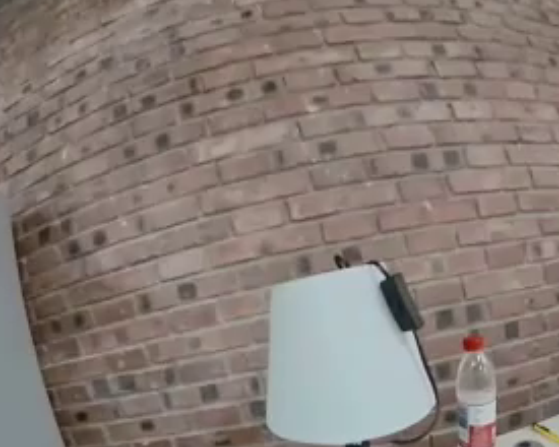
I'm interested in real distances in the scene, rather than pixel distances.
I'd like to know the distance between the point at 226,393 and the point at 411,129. 73.1 centimetres.
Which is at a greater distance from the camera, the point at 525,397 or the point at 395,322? The point at 525,397.
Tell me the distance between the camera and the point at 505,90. 73.7 centimetres.
